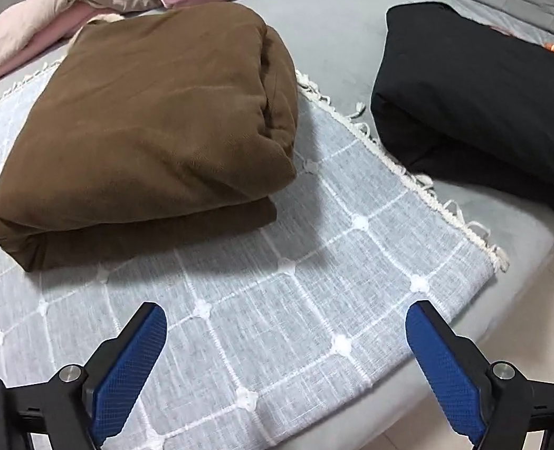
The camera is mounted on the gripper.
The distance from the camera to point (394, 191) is 10.5 inches.
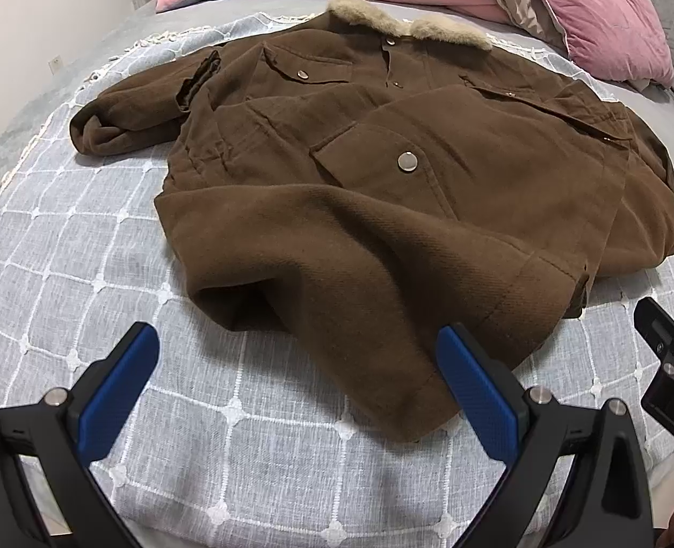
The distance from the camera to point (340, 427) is 6.9 inches.
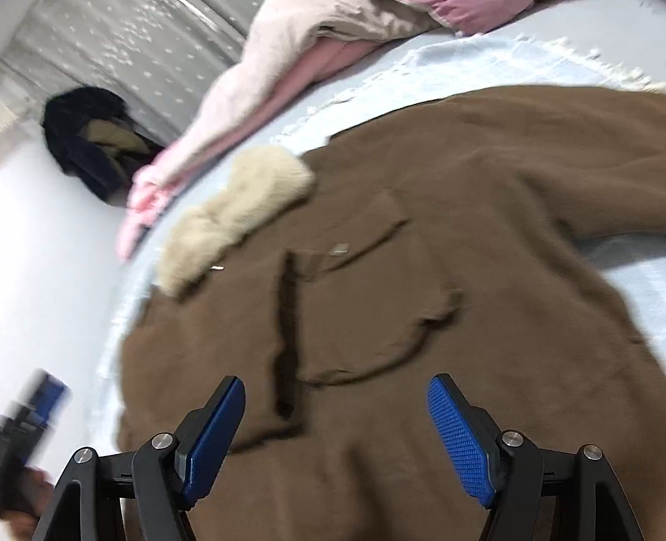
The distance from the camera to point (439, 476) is 4.6 inches.
